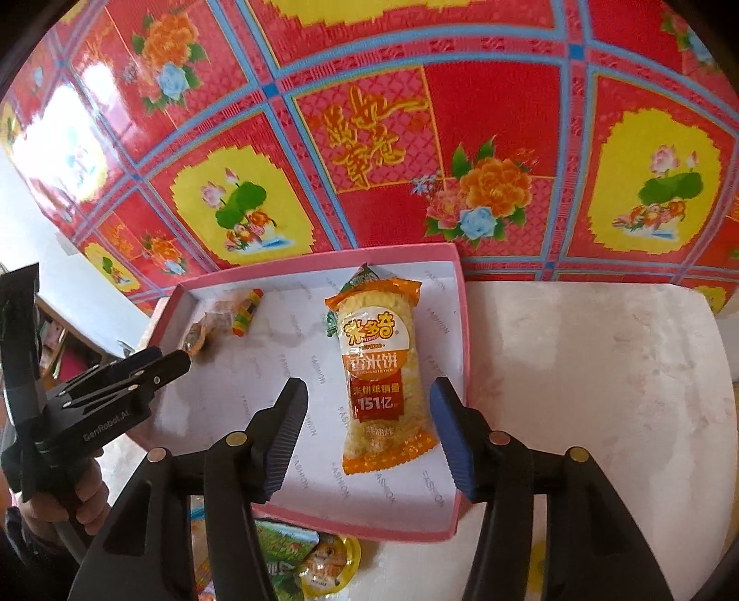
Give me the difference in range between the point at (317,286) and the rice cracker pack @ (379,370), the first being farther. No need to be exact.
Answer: 9 centimeters
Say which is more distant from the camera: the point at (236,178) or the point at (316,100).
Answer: the point at (236,178)
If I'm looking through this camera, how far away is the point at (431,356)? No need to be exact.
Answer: 17 centimeters
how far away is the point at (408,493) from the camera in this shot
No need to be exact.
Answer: 13 centimeters
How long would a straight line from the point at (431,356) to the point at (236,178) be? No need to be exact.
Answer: 17 centimeters
